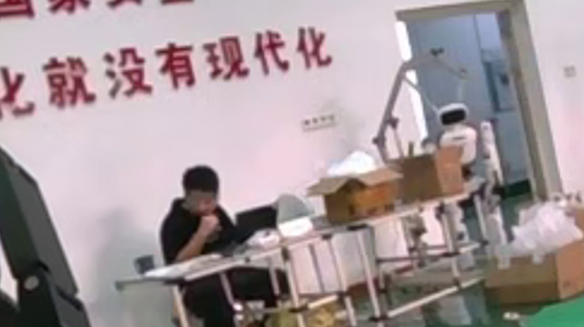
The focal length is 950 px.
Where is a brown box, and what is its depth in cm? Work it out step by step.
Position in the image: (352, 198)
Opposite edges: (325, 202), (398, 188)
Apparent size = sqrt((398 - 325)^2 + (202 - 188)^2) = 74 px
True size ≈ 39.4 cm
Distance = focal length * true size / apparent size = 950 * 39.4 / 74 = 505.8 cm
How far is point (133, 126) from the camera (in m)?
5.40
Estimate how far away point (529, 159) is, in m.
7.00
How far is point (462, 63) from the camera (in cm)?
676.5
